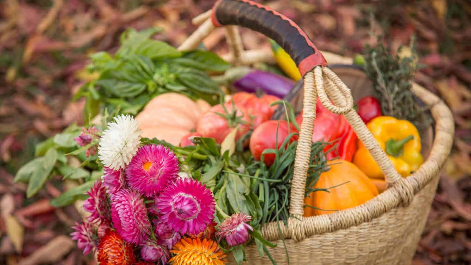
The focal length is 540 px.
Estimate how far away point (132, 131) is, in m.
0.552
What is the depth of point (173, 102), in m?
0.783
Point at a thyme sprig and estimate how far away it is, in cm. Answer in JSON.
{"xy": [394, 82], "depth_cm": 76.8}
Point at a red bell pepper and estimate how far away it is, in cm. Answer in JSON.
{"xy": [333, 133], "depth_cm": 71.3}
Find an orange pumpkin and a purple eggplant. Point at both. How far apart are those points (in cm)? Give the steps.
Orange pumpkin: at (170, 117), depth: about 74.6 cm
Purple eggplant: at (259, 81), depth: about 90.3 cm
Difference across the image: about 14.3 cm
Depth difference = 90.3 - 74.6 = 15.7 cm
Distance = sqrt(difference across the image^2 + depth difference^2) = sqrt(14.3^2 + 15.7^2) = 21.2 cm
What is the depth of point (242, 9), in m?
0.697
